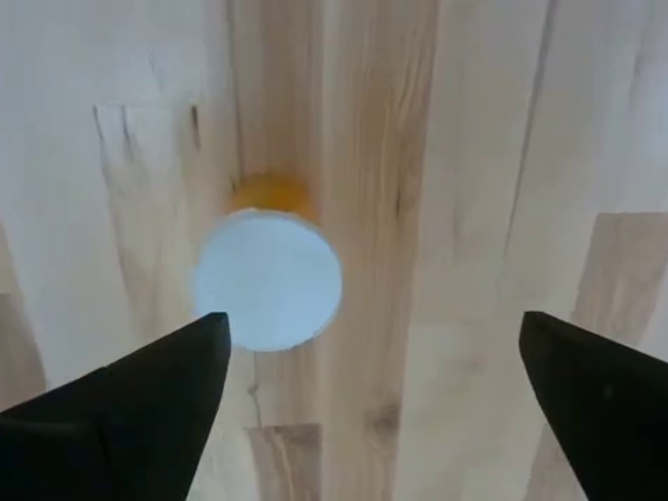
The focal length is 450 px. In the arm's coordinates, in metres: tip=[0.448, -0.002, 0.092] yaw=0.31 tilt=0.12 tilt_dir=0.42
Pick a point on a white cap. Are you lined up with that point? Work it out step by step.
White cap: at (266, 279)
Where the gripper would land: (337, 227)
Offset right in the image ≈ -0.028 m
Offset up in the image ≈ 0.004 m
Image right, in the arm's axes = (cos(yaw), sin(yaw)) = (cos(0.31), sin(0.31)) = (0.952, 0.305)
Image up, in the arm's axes = (-sin(yaw), cos(yaw)) = (-0.305, 0.952)
Move = offset right · image right + offset up · image up = -0.028 · (0.952, 0.305) + 0.004 · (-0.305, 0.952) = (-0.028, -0.005) m
Goal = tip + move = (0.448, -0.002) + (-0.028, -0.005) = (0.420, -0.007) m
Length of the move = √((-0.028)² + (-0.005)²) = 0.028 m
Lined up (within 0.02 m)? 0.028 ≥ 0.02, so no
